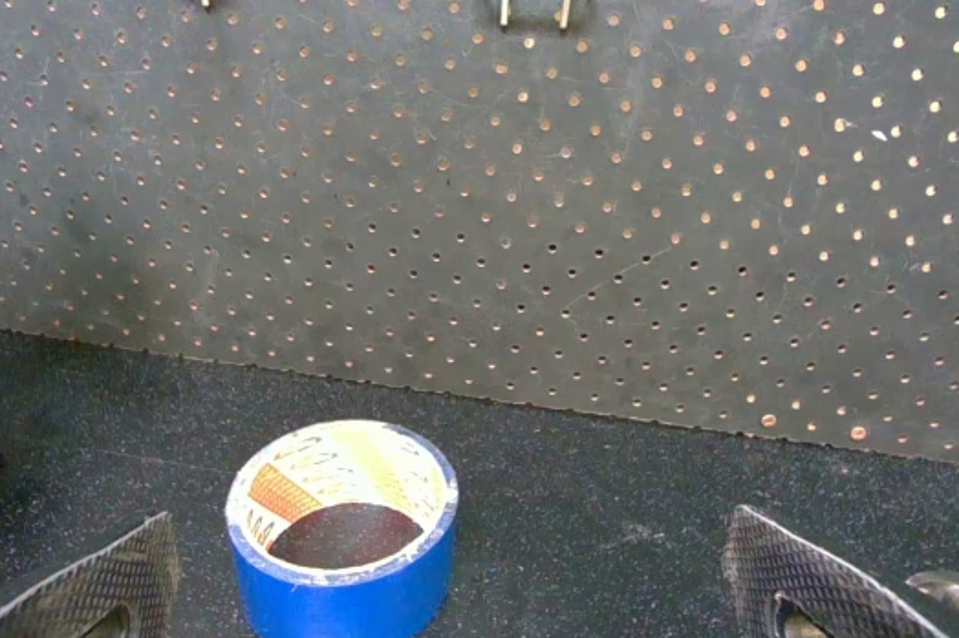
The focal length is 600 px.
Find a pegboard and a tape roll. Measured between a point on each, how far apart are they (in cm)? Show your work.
Pegboard: pixel (668, 212), depth: about 30.5 cm
Tape roll: pixel (343, 490), depth: about 28.5 cm
Difference in the image plane: about 21.2 cm
Depth difference = 30.5 - 28.5 = 2.0 cm
Distance = sqrt(difference in the image plane^2 + depth difference^2) = sqrt(21.2^2 + 2.0^2) = 21.3 cm
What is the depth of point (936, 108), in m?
0.270
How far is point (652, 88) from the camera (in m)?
0.281
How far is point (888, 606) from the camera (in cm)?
6.7
